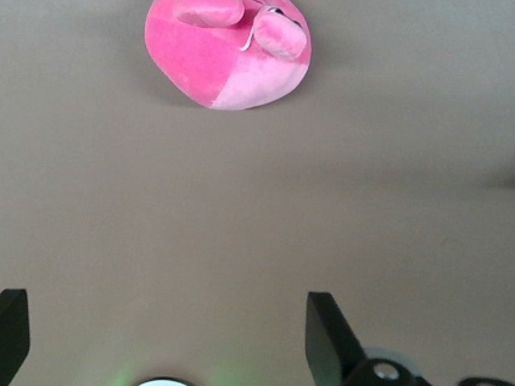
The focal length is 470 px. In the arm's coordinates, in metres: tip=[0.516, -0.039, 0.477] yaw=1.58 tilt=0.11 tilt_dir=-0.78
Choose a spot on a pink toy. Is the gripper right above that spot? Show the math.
Pink toy: at (227, 35)
Spot straight below the gripper: (218, 131)
Error right in the picture ≈ 0.015 m
Error up in the picture ≈ 0.115 m
Picture right, in the arm's axes = (cos(yaw), sin(yaw)) = (cos(1.58), sin(1.58)) = (-0.009, 1.000)
Picture up, in the arm's axes = (-sin(yaw), cos(yaw)) = (-1.000, -0.009)
Move = error right × picture right + error up × picture up = 0.015 × (-0.009, 1.000) + 0.115 × (-1.000, -0.009) = (-0.115, 0.014) m
New position = tip + move = (0.516, -0.039) + (-0.115, 0.014) = (0.401, -0.025) m
Distance to move = √((-0.115)² + 0.014²) = 0.116 m
Lined up (within 0.02 m)? 0.116 ≥ 0.02, so no
